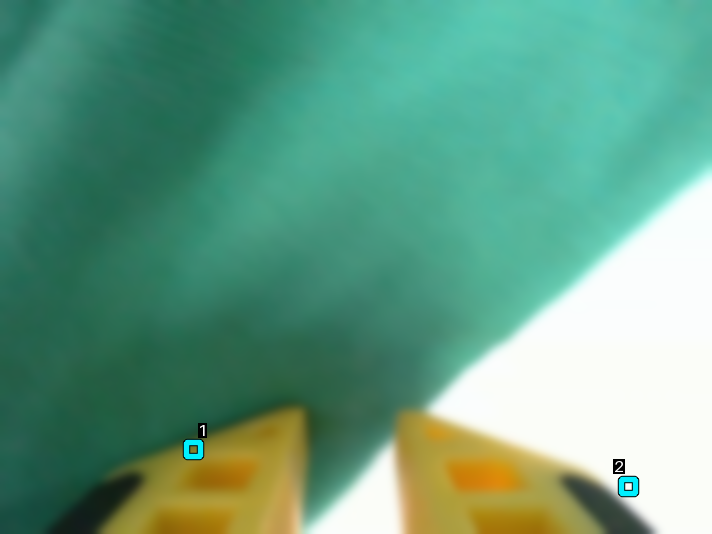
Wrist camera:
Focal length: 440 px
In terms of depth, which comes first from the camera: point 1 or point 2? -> point 1
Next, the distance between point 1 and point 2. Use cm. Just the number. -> 12.7
